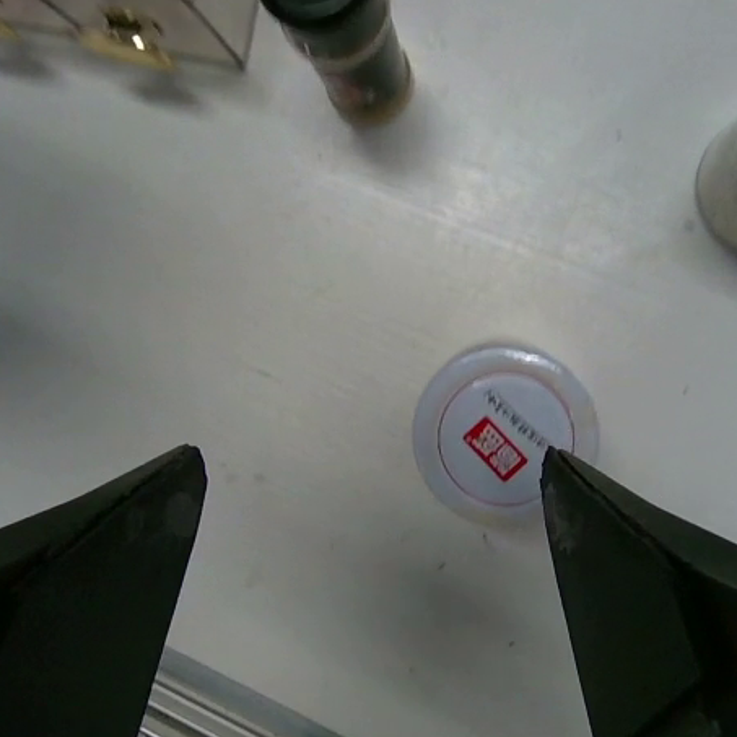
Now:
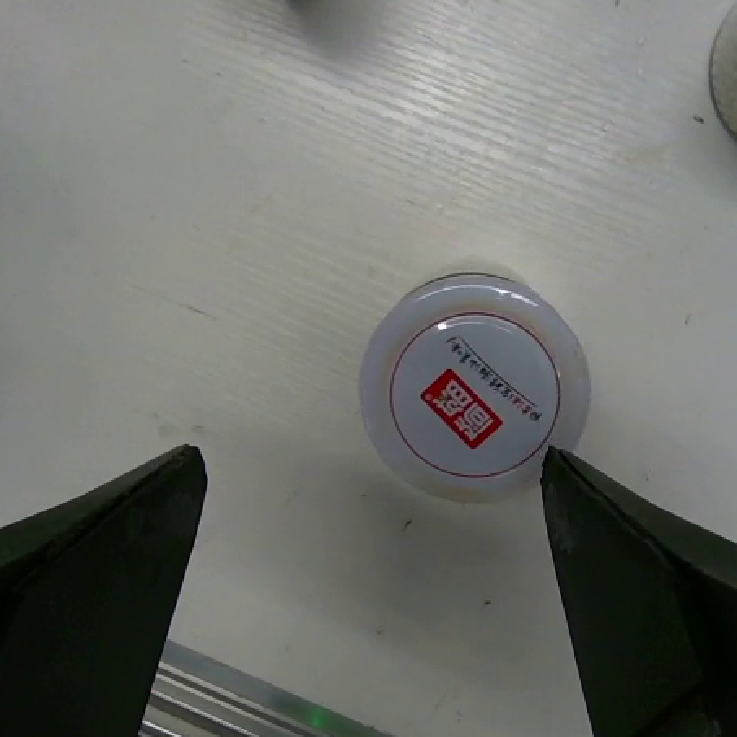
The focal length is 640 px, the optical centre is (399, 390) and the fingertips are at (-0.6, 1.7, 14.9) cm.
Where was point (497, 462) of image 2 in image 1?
[524, 493]
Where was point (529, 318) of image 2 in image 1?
[549, 377]
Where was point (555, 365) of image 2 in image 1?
[570, 415]
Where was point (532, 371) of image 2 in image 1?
[552, 419]
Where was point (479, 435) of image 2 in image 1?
[509, 470]
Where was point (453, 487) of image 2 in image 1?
[488, 514]
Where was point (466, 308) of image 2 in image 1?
[497, 368]
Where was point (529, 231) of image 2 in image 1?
[549, 313]
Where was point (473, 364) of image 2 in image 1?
[504, 413]
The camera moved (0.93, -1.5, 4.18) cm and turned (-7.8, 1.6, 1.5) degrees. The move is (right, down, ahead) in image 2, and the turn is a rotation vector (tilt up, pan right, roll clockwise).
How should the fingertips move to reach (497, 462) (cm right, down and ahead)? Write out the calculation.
Match in image 1: (524, 493)
Lens distortion: small
With the camera's turn undone = (524, 493) rotated by (7.8, -1.6, -1.5) degrees = (506, 402)
Parallax in y = 402 - 462 = -60 px
Pixels from centre = 402 - 390 = 12 px
Depth = (focal length · move down - pixels from centre · move ahead) / parallax = (640 · (-1.5) - 12 · 4.18) / (-60) = (-960 - 50.16) / (-60) = -1010.16 / (-60) = 16.8 cm
Right of the camera = (x - centre x) · depth / focal length = (497 - 399) · 16.8 / 640 = 2.6 cm
Down from the camera = (y - centre y) · depth / focal length = (462 - 390) · 16.8 / 640 = 1.9 cm
Offset = (right, down, depth) - fingertips = (2.6, 1.9, 16.8) - (-0.6, 1.7, 14.9) = (3.2, 0.2, 1.9) cm
If I closed now, would that point be between the fingertips? maybe
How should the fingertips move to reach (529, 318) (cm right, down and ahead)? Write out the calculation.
Match in image 1: (549, 377)
Lens distortion: small
With the camera's turn undone = (549, 377) rotated by (7.8, -1.6, -1.5) degrees = (530, 286)
Parallax in y = 286 - 318 = -32 px
Pixels from centre = 286 - 390 = -104 px
Depth = (focal length · move down - pixels from centre · move ahead) / parallax = (640 · (-1.5) - (-104) · 4.18) / (-32) = (-960 - (-434.72)) / (-32) = -525.28 / (-32) = 16.4 cm
Right of the camera = (x - centre x) · depth / focal length = (529 - 399) · 16.4 / 640 = 3.3 cm
Down from the camera = (y - centre y) · depth / focal length = (318 - 390) · 16.4 / 640 = -1.8 cm
Offset = (right, down, depth) - fingertips = (3.3, -1.8, 16.4) - (-0.6, 1.7, 14.9) = (3.9, -3.5, 1.5) cm
If I closed now, would that point be between the fingertips? no
